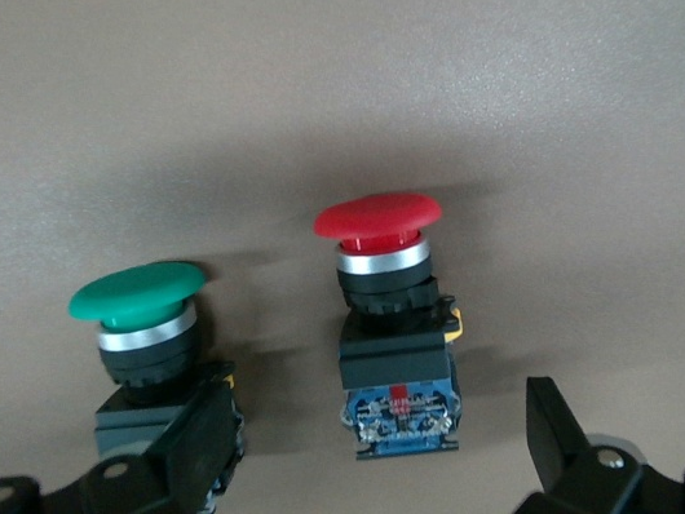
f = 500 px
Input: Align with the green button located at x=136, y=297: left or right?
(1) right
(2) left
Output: 2
